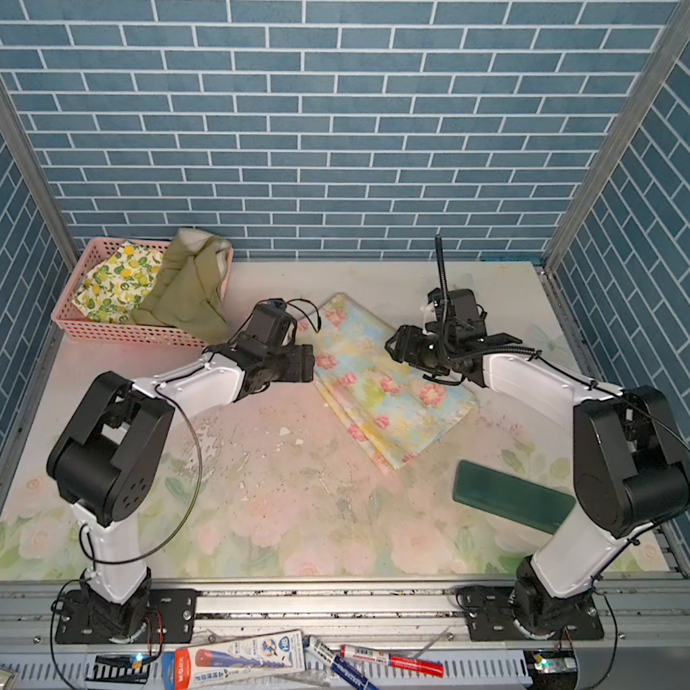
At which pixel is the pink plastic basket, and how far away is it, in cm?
(149, 290), 114.7 cm
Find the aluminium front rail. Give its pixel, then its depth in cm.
(682, 645), 77.5 cm
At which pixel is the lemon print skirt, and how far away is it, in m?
(105, 283), 1.145 m
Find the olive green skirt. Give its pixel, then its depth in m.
(187, 290), 1.075 m
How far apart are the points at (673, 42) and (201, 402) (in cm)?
98.5
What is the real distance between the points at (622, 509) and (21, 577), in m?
0.846
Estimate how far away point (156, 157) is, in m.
1.054
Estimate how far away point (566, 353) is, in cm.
108.1
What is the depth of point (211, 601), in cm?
77.3
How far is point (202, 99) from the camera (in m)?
0.955
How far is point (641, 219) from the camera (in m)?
0.965
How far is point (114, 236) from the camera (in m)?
1.213
